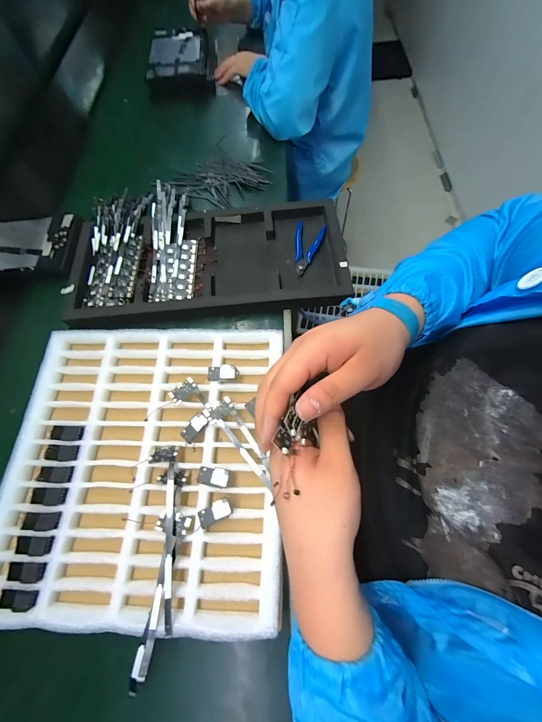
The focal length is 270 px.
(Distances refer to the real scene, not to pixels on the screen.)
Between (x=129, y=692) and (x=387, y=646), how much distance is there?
0.962ft

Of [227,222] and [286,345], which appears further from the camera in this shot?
[227,222]

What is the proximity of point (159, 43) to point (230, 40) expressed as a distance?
8.55 inches

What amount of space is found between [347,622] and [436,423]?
0.17 m

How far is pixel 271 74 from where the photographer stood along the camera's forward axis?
0.57 m

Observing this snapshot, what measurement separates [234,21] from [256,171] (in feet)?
1.92

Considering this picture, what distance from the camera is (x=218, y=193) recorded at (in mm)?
582

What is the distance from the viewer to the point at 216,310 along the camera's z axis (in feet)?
1.51

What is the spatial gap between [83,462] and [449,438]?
1.333 ft

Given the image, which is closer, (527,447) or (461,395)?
(527,447)

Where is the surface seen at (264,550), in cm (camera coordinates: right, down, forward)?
(-0.6, 20.4, 29.7)

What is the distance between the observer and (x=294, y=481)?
0.657 ft

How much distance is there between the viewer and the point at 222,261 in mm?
508

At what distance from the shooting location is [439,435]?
0.24 meters

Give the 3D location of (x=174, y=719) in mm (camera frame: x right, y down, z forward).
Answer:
(-105, 390, 299)

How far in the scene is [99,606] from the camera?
0.974 feet

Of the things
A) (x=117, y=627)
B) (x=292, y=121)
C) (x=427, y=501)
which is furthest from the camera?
(x=292, y=121)

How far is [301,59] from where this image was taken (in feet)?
1.82

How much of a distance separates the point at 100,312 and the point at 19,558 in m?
0.34

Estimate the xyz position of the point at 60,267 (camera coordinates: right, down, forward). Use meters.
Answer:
(-0.399, -0.177, 0.521)

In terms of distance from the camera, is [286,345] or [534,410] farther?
[286,345]

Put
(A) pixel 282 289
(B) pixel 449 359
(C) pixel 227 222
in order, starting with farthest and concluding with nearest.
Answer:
(C) pixel 227 222, (A) pixel 282 289, (B) pixel 449 359

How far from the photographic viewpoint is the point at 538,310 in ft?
0.67
